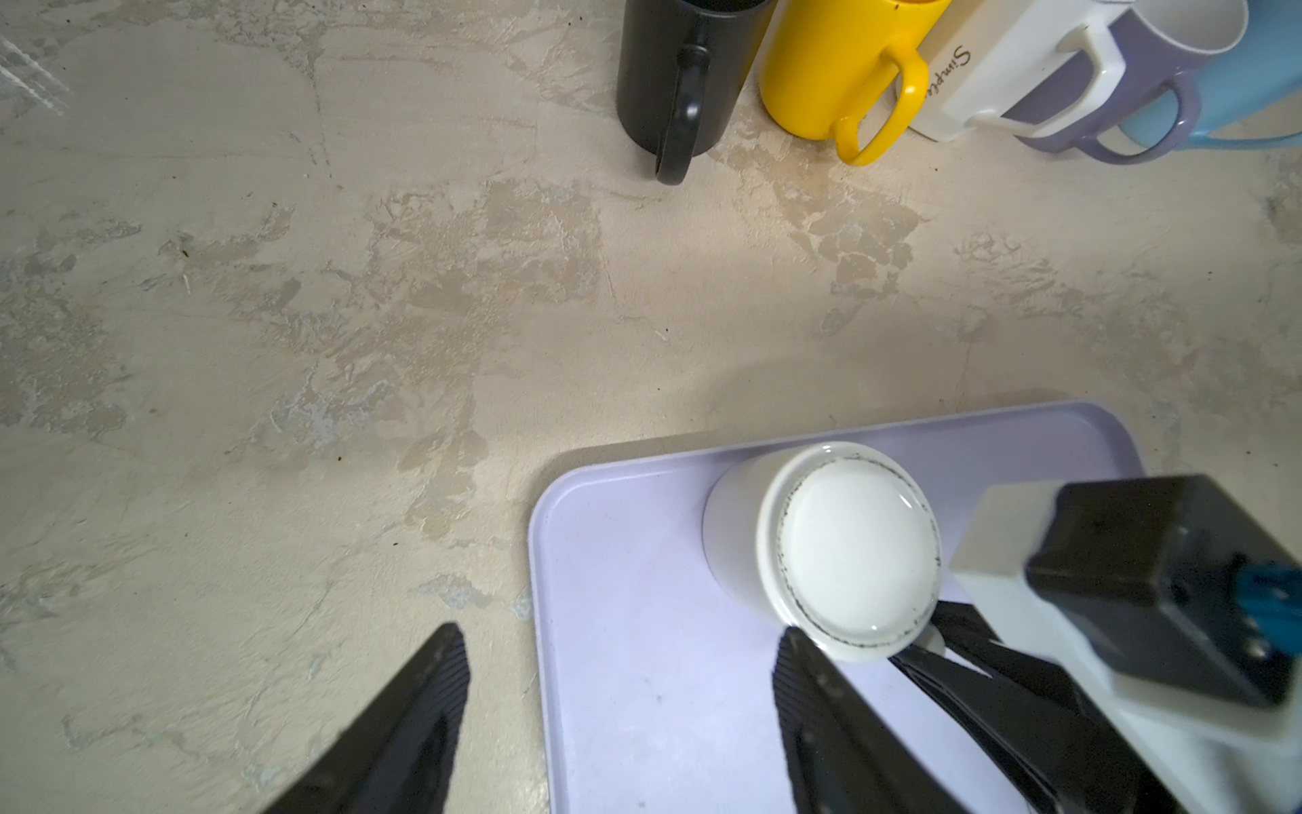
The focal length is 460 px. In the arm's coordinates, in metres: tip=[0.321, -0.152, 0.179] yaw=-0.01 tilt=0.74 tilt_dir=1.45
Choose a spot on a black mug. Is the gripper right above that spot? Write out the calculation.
Black mug: at (689, 46)
Going straight down, the gripper lands at: (592, 577)
Error right in the image ≈ 0.044 m
Error up in the image ≈ 0.244 m
Image right, in the arm's axes = (cos(yaw), sin(yaw)) = (cos(-0.01), sin(-0.01)) = (1.000, -0.010)
Image up, in the arm's axes = (-sin(yaw), cos(yaw)) = (0.010, 1.000)
Move = error right × image right + error up × image up = 0.044 × (1.000, -0.010) + 0.244 × (0.010, 1.000) = (0.046, 0.244) m
Target = tip + move = (0.321, -0.152) + (0.046, 0.244) = (0.367, 0.092) m
Length of the move = √(0.046² + 0.244²) = 0.248 m
Lined up (within 0.02 m)? 0.248 ≥ 0.02, so no
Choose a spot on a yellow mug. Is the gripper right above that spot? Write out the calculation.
Yellow mug: at (843, 43)
Going straight down, the gripper lands at: (592, 577)
Error right in the image ≈ 0.132 m
Error up in the image ≈ 0.264 m
Image right, in the arm's axes = (cos(yaw), sin(yaw)) = (cos(-0.01), sin(-0.01)) = (1.000, -0.010)
Image up, in the arm's axes = (-sin(yaw), cos(yaw)) = (0.010, 1.000)
Move = error right × image right + error up × image up = 0.132 × (1.000, -0.010) + 0.264 × (0.010, 1.000) = (0.135, 0.263) m
Target = tip + move = (0.321, -0.152) + (0.135, 0.263) = (0.456, 0.111) m
Length of the move = √(0.135² + 0.263²) = 0.296 m
Lined up (within 0.02 m)? 0.296 ≥ 0.02, so no
